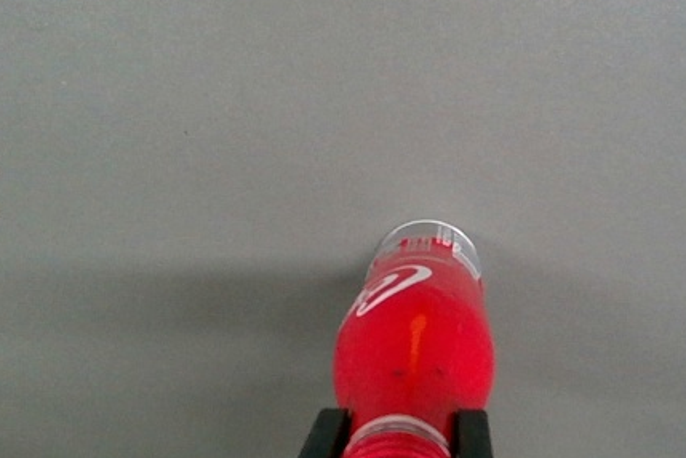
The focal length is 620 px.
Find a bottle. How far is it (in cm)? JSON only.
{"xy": [413, 361], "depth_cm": 15.4}
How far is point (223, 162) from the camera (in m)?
0.293
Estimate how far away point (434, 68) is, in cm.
28.1
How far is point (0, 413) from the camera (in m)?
0.323
